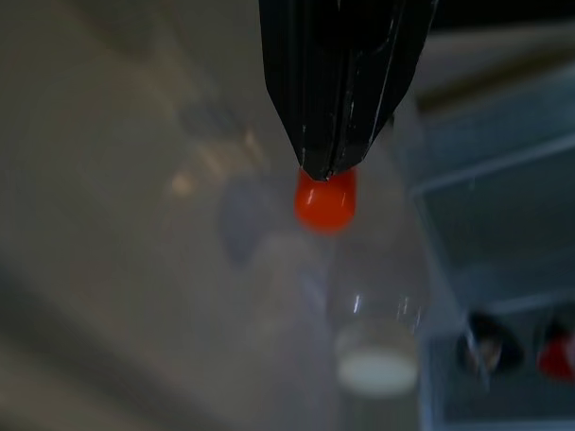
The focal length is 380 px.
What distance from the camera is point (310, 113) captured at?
0.244 feet

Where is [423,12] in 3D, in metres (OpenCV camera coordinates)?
(0.023, -0.034, 0.063)

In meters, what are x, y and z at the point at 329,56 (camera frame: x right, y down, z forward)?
(0.007, -0.027, 0.064)

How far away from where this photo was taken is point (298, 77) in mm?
69

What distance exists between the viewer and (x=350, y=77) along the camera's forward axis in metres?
0.067

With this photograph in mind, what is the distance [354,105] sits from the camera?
7.3 centimetres

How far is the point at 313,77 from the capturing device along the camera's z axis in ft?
0.220

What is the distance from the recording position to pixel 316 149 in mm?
85

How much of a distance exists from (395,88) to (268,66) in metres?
0.025

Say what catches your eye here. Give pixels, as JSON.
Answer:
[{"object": "orange cap", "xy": [325, 198]}]

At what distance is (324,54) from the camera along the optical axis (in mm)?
64

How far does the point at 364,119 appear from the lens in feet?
0.252
